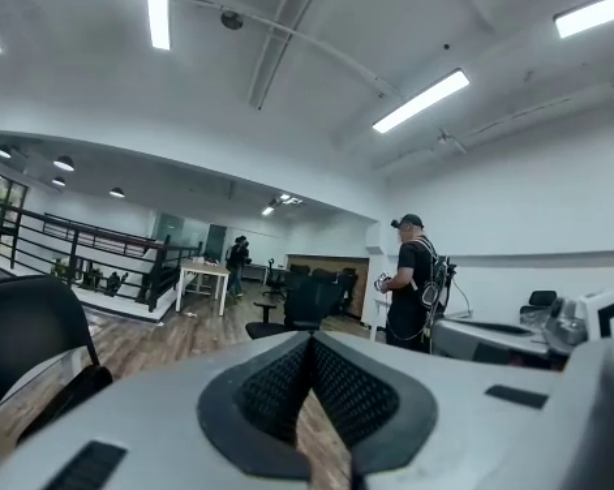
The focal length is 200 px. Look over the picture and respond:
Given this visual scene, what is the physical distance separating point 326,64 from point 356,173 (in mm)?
1981

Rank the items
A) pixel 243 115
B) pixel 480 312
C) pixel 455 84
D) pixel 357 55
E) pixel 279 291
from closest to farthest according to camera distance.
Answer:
pixel 455 84, pixel 357 55, pixel 480 312, pixel 243 115, pixel 279 291

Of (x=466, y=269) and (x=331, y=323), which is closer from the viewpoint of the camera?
(x=466, y=269)

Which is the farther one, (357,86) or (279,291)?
(279,291)

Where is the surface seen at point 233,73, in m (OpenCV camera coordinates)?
(-1.049, -2.428, 2.138)

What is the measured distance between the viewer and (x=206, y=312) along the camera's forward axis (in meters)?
3.051

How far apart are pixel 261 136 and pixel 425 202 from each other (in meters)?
2.920

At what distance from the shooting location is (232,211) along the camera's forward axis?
5318 mm

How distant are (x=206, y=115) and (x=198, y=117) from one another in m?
0.124

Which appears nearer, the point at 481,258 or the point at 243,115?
the point at 481,258

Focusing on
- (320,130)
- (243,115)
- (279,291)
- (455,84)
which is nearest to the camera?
(455,84)

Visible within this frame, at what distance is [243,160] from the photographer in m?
2.667

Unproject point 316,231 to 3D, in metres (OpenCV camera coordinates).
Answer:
(0.285, -0.425, 6.110)

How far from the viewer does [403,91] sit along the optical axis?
6.411ft

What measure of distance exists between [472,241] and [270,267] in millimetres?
4717

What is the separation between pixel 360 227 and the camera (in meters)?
4.478

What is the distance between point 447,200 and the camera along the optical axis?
8.729 feet

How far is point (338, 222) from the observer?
523.4 centimetres

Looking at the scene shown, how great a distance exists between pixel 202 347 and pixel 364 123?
3800 millimetres

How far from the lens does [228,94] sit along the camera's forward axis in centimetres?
250.6

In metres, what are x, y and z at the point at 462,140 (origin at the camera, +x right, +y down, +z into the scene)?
(2.304, -1.528, 2.234)

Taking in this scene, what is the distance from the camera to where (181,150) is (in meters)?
2.307

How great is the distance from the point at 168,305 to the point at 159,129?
261.1 centimetres
